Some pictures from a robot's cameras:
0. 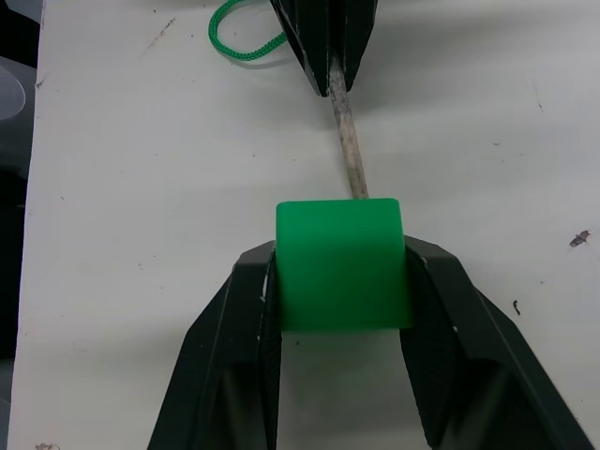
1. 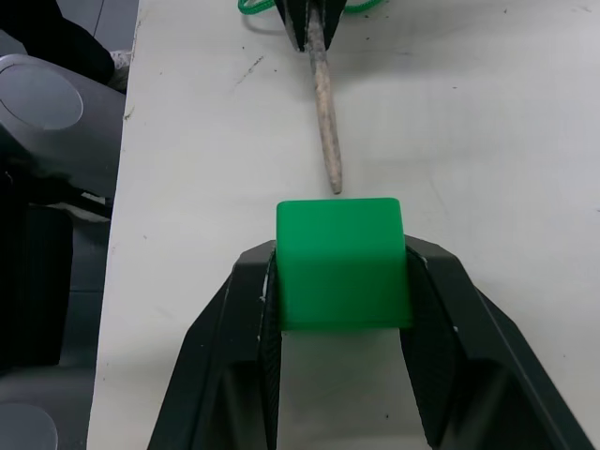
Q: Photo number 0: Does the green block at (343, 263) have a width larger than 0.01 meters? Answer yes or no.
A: Yes
